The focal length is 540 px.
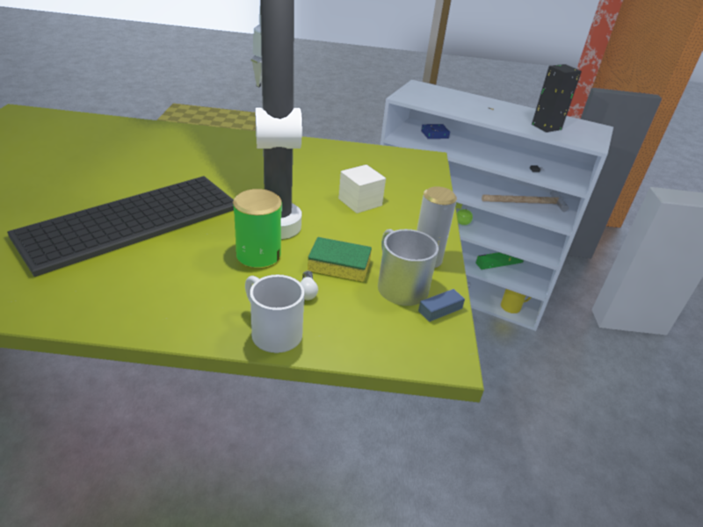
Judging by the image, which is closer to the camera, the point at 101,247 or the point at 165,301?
the point at 165,301

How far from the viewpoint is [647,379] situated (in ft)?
6.26

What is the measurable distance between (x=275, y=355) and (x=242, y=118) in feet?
6.25

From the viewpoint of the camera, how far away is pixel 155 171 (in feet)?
3.61

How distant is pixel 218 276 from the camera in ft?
2.79

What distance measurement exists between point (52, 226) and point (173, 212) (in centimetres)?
19.3

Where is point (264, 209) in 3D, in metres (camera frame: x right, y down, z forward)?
(-0.133, -0.082, 0.815)

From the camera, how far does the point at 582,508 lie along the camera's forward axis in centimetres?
149.2

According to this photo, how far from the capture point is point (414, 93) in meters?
1.90

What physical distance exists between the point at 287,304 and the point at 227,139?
0.63 metres

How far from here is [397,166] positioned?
3.980 ft

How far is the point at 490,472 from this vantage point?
61.23 inches

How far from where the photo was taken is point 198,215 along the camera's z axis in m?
0.96

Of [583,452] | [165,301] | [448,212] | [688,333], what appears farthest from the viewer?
[688,333]

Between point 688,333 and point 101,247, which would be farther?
point 688,333

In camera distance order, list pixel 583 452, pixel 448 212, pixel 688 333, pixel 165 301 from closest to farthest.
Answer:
pixel 165 301 < pixel 448 212 < pixel 583 452 < pixel 688 333

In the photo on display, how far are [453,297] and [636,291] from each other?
1465 millimetres

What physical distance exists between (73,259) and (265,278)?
33.5 centimetres

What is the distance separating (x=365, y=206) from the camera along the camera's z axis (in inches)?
41.03

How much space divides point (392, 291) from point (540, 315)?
136.3 cm

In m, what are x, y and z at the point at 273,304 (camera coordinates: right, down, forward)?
(-0.111, 0.059, 0.768)

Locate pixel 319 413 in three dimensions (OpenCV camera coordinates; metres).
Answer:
(-0.100, 0.467, 1.671)
